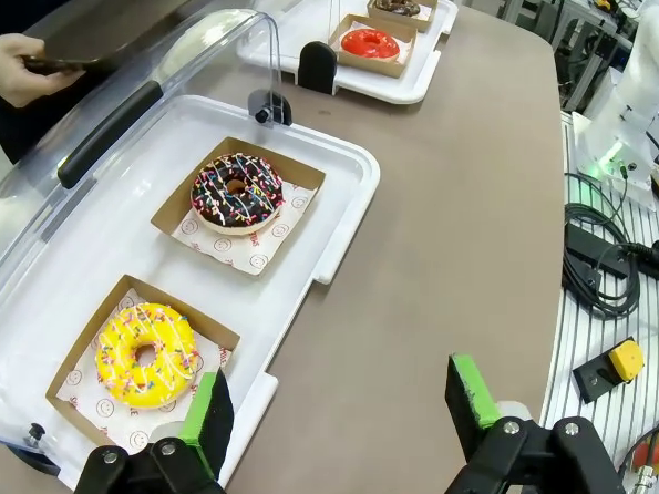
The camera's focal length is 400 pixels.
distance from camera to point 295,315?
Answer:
about 36.8 cm
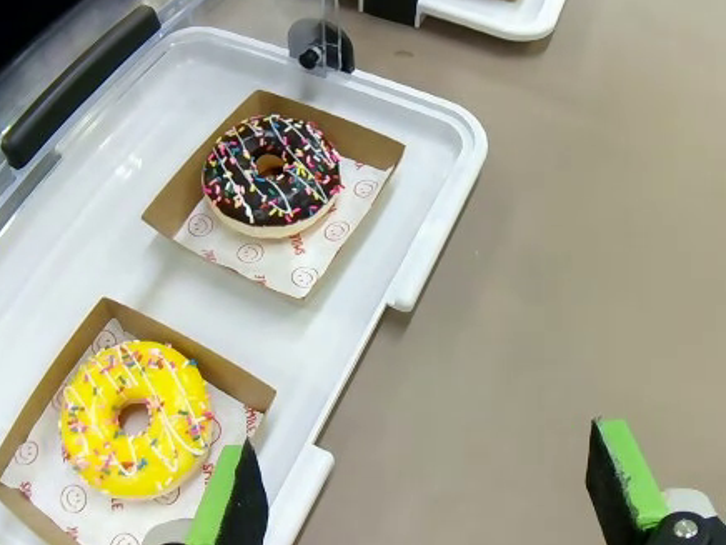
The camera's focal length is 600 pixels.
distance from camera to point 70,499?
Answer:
about 31.4 cm
